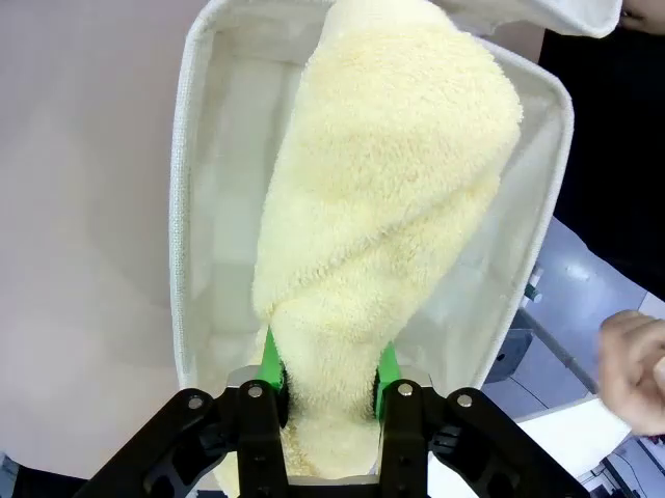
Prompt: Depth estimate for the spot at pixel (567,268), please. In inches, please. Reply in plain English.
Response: The camera is separated from the spot at pixel (567,268) by 65.5 in.

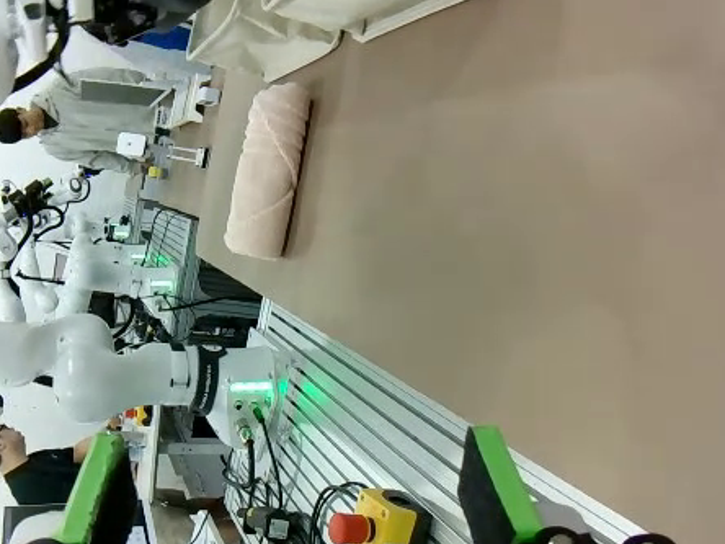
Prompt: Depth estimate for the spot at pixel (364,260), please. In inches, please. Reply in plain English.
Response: The camera is separated from the spot at pixel (364,260) by 21.7 in.

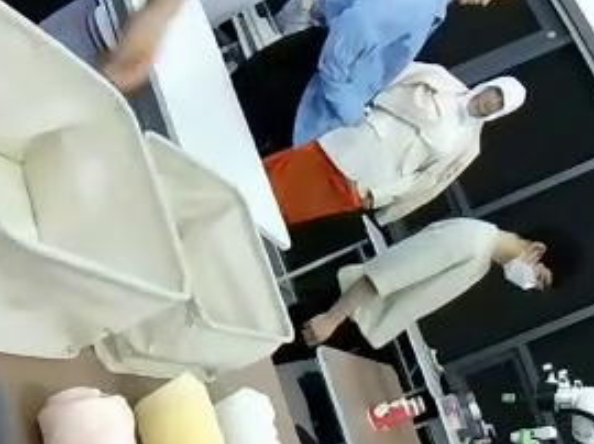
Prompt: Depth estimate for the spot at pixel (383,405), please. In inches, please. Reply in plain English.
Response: The camera is separated from the spot at pixel (383,405) by 92.1 in.

